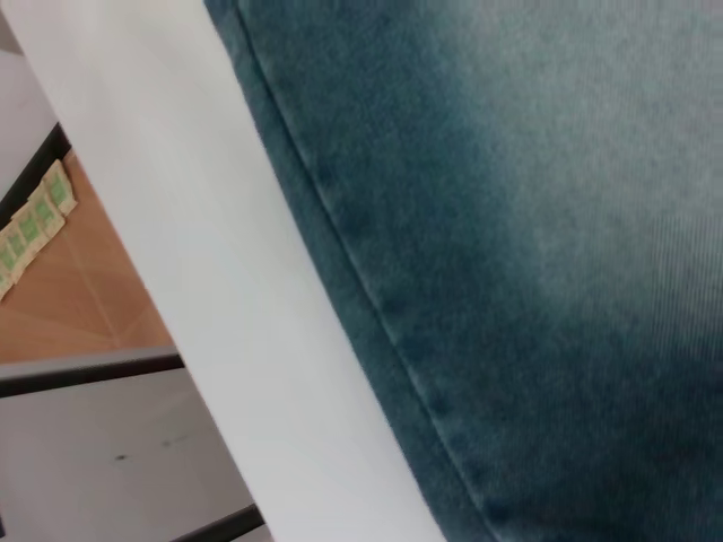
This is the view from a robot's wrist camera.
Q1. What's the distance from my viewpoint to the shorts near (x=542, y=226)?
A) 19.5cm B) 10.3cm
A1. A) 19.5cm

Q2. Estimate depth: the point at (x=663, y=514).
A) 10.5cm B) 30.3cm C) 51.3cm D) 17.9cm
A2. D) 17.9cm

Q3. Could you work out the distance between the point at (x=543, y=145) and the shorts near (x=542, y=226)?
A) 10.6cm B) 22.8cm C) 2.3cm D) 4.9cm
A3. C) 2.3cm

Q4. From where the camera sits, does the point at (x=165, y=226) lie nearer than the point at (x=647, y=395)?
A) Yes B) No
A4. B) No

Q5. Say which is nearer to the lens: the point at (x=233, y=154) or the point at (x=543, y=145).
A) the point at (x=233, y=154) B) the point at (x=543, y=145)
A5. B) the point at (x=543, y=145)

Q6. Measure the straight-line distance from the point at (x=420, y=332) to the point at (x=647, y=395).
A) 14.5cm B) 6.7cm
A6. B) 6.7cm

